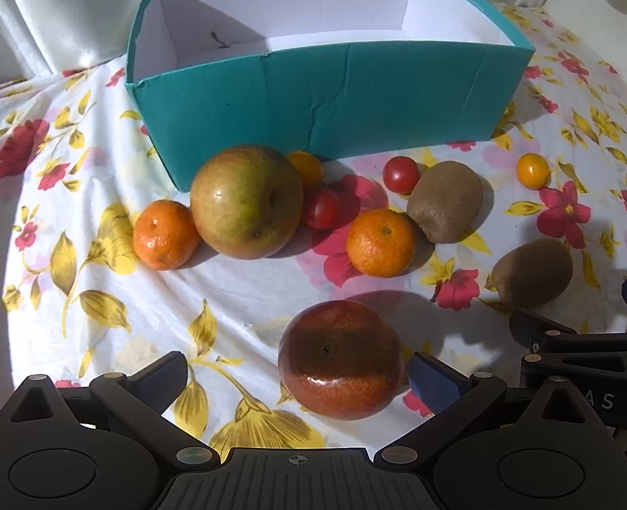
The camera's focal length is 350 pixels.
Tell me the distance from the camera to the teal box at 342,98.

21.1 cm

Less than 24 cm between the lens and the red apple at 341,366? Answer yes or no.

yes

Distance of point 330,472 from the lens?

5.2 cm

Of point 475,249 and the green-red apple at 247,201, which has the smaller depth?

the green-red apple at 247,201

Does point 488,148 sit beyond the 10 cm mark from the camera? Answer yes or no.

yes

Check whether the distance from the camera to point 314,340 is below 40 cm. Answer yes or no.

yes

